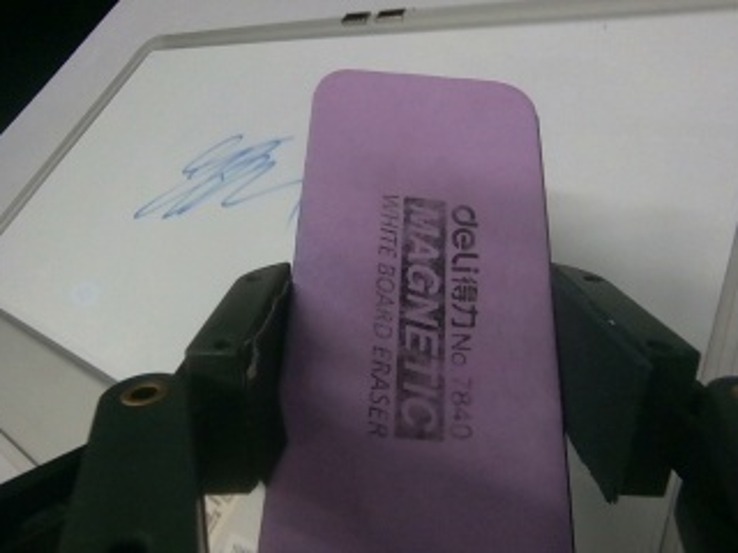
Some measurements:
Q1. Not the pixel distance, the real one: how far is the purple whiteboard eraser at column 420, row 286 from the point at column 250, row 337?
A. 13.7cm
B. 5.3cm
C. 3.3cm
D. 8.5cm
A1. C. 3.3cm

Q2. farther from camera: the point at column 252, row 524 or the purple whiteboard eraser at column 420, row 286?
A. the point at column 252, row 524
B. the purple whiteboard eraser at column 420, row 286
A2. A. the point at column 252, row 524

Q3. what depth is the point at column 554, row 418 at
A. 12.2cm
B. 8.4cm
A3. B. 8.4cm

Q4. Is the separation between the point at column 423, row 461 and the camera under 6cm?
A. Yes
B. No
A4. B. No

